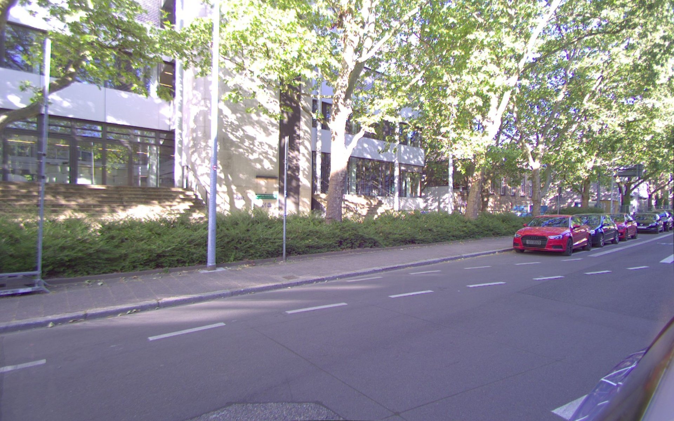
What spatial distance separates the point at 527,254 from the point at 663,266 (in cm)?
344

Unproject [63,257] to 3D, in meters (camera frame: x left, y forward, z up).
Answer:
(4.97, 6.43, -0.90)

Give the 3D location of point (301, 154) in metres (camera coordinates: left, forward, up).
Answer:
(1.75, 19.47, 2.82)

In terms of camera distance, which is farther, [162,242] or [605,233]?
[605,233]

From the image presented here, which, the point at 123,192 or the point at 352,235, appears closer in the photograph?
the point at 352,235

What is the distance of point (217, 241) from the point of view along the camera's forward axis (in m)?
8.90

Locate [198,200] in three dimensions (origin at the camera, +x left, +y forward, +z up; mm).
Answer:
(6329, 16465, 254)

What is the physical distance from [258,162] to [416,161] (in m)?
20.2

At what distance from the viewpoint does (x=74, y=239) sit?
6.85 m

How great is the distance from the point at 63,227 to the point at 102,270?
1.45 meters

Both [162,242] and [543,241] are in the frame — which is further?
[543,241]

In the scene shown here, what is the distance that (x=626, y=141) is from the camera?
119 feet

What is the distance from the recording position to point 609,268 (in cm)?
895

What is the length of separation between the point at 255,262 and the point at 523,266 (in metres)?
7.10

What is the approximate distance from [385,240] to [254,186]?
8144 mm

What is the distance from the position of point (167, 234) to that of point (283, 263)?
2.89 meters

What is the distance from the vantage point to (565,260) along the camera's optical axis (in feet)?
34.5

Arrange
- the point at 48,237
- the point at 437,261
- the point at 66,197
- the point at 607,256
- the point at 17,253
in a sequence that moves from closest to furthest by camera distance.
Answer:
the point at 17,253, the point at 48,237, the point at 437,261, the point at 607,256, the point at 66,197

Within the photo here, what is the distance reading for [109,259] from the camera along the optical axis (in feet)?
23.6

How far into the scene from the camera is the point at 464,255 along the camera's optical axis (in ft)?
37.9

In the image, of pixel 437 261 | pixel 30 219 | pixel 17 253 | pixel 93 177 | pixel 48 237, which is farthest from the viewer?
pixel 93 177

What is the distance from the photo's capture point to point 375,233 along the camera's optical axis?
1244 centimetres

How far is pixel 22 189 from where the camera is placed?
39.8ft
